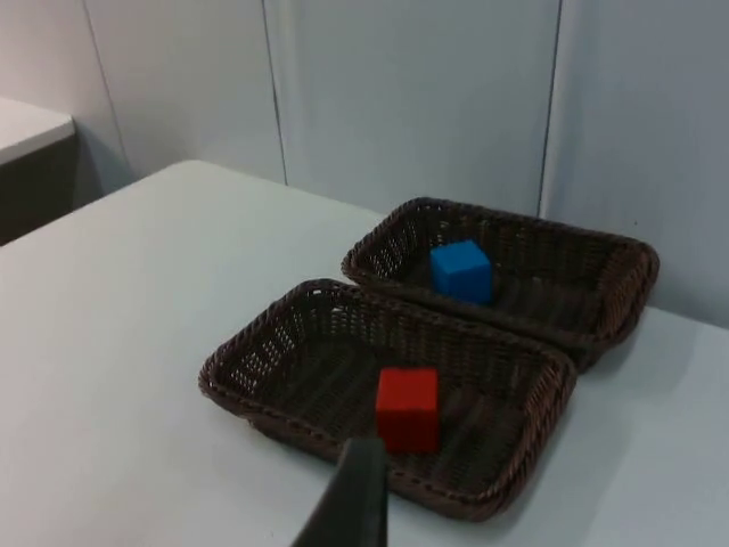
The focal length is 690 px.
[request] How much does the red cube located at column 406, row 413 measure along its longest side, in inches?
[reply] 2.7
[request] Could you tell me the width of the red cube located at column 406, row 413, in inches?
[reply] 1.9
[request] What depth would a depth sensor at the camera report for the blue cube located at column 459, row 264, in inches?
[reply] 28.0
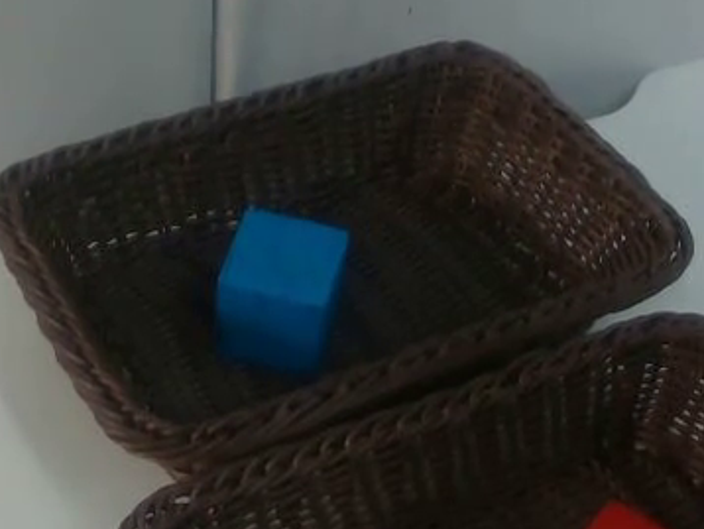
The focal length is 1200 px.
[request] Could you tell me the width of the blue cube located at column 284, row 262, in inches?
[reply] 2.0
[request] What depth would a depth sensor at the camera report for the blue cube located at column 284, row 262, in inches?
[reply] 21.1
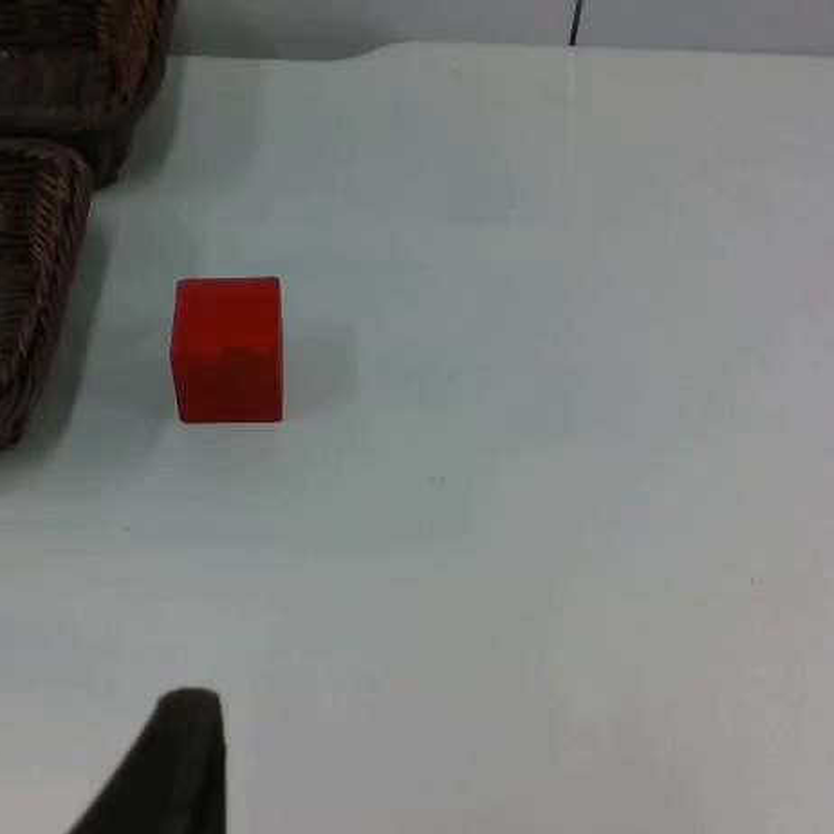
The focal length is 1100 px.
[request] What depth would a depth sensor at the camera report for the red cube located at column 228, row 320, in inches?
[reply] 19.4
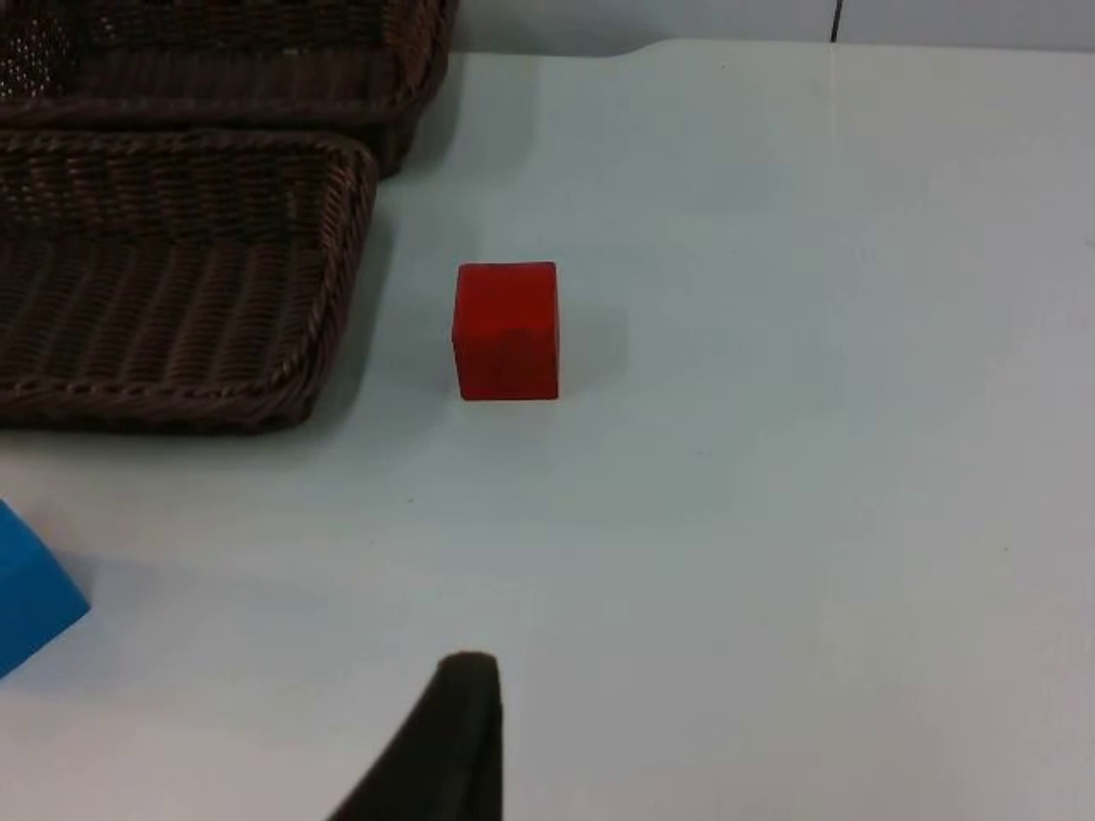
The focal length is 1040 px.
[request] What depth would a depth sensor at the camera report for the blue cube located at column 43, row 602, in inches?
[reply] 16.9
